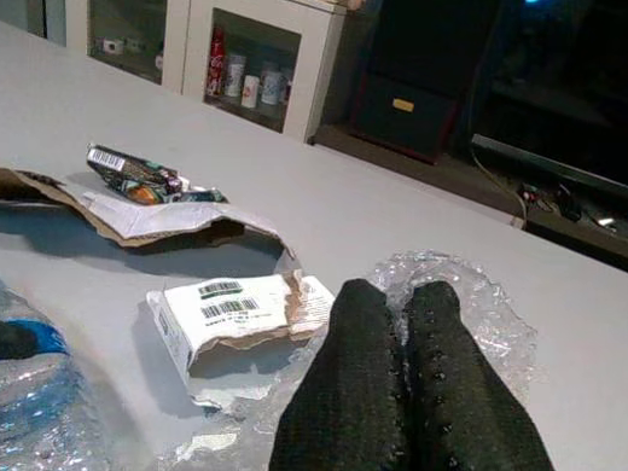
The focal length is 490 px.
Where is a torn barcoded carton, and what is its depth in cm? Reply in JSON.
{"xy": [230, 323], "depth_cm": 25.7}
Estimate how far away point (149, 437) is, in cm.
22.1
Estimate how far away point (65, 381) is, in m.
0.198
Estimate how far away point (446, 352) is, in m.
0.071
